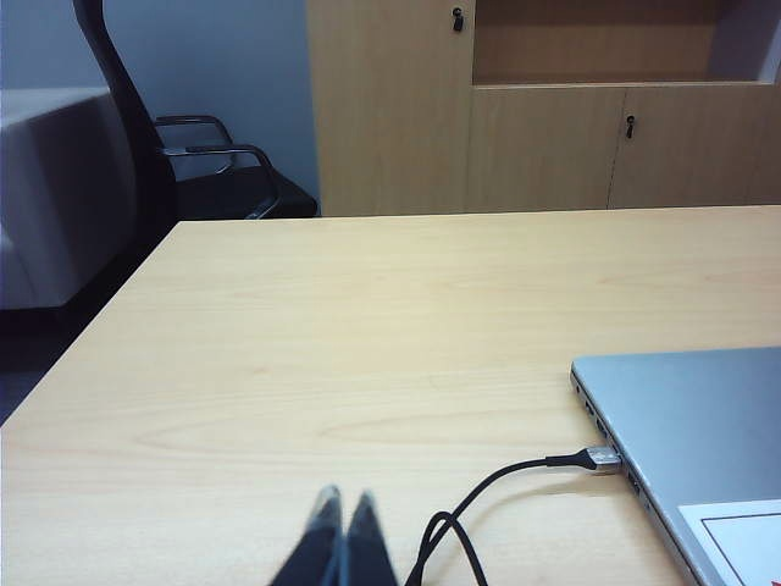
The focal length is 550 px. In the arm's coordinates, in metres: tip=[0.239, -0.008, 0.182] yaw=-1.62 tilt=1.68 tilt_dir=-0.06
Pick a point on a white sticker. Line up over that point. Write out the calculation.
White sticker: at (738, 534)
Where the gripper would land: below the image
Error right in the image ≈ 0.160 m
Error up in the image ≈ 0.122 m
Image right, in the arm's axes = (cos(yaw), sin(yaw)) = (cos(-1.62), sin(-1.62)) = (-0.049, -0.999)
Image up, in the arm's axes = (-sin(yaw), cos(yaw)) = (0.999, -0.049)
Move = error right × image right + error up × image up = 0.160 × (-0.049, -0.999) + 0.122 × (0.999, -0.049) = (0.114, -0.166) m
Goal = tip + move = (0.239, -0.008) + (0.114, -0.166) = (0.353, -0.174) m
Length of the move = √(0.114² + (-0.166)²) = 0.201 m
Already lined up (within 0.02 m)? 0.201 ≥ 0.02, so no
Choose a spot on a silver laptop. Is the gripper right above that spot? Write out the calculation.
Silver laptop: at (690, 418)
Where the gripper would land: below the image
Error right in the image ≈ 0.174 m
Error up in the image ≈ 0.204 m
Image right, in the arm's axes = (cos(yaw), sin(yaw)) = (cos(-1.62), sin(-1.62)) = (-0.049, -0.999)
Image up, in the arm's axes = (-sin(yaw), cos(yaw)) = (0.999, -0.049)
Move = error right × image right + error up × image up = 0.174 × (-0.049, -0.999) + 0.204 × (0.999, -0.049) = (0.195, -0.184) m
Goal = tip + move = (0.239, -0.008) + (0.195, -0.184) = (0.434, -0.192) m
Length of the move = √(0.195² + (-0.184)²) = 0.268 m
Lined up (within 0.02 m)? 0.268 ≥ 0.02, so no
